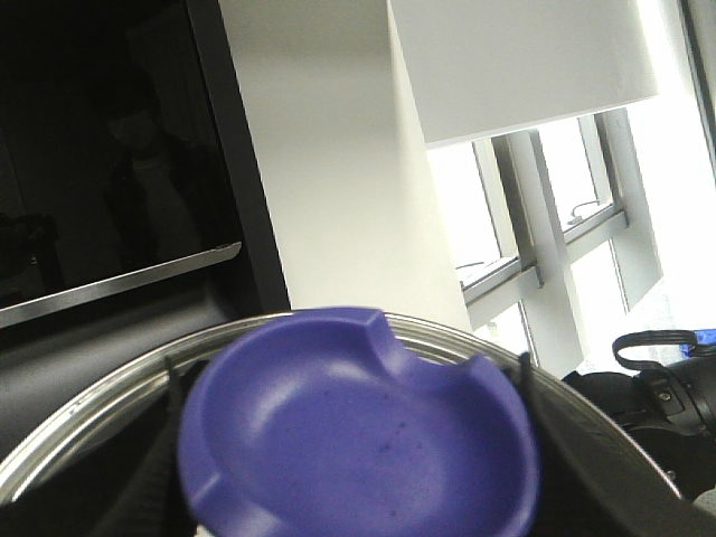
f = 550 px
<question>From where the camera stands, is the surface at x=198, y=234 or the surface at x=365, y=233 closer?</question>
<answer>the surface at x=198, y=234</answer>
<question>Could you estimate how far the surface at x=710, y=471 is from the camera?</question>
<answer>26.5 cm</answer>
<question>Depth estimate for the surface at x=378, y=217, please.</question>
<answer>73.5 cm</answer>
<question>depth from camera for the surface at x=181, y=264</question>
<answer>45.2 cm</answer>
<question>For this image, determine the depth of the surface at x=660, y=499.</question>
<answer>6.9 cm</answer>
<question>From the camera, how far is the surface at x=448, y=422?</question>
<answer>10.1 cm</answer>
